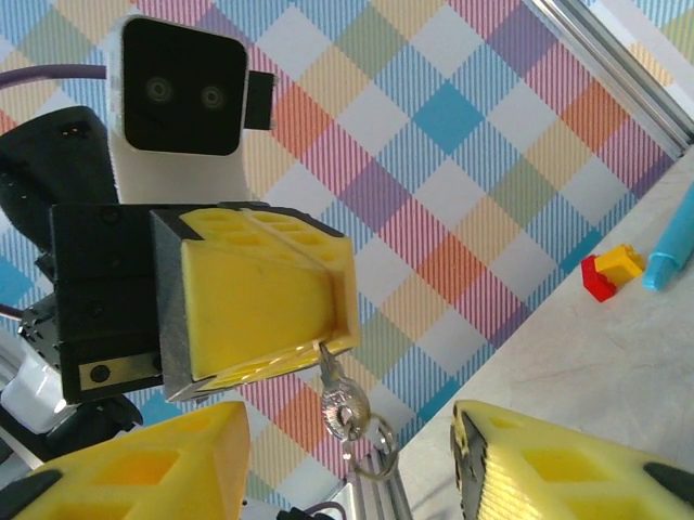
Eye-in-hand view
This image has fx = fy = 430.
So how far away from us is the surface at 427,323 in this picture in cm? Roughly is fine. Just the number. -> 71
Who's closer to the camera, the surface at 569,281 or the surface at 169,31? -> surface at 169,31
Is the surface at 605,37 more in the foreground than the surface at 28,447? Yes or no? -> No.
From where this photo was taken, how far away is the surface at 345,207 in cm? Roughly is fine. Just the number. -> 69
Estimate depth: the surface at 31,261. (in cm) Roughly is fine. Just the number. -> 69
